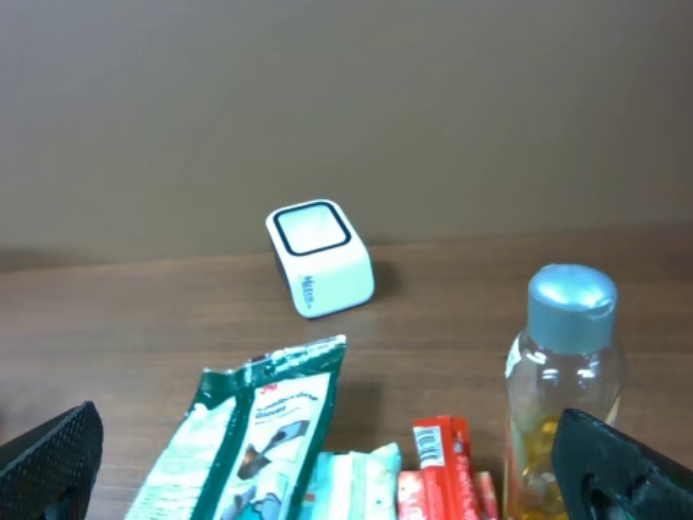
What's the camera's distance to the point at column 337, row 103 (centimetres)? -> It's 56.1 centimetres away.
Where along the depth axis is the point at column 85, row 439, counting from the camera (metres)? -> Looks like 0.087 metres.
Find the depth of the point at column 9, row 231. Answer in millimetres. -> That's 711 millimetres.
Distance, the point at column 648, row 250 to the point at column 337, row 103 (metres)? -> That's roughly 0.388 metres.
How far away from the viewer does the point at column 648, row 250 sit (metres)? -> Close to 0.524 metres.
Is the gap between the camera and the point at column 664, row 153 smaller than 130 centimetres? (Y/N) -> Y
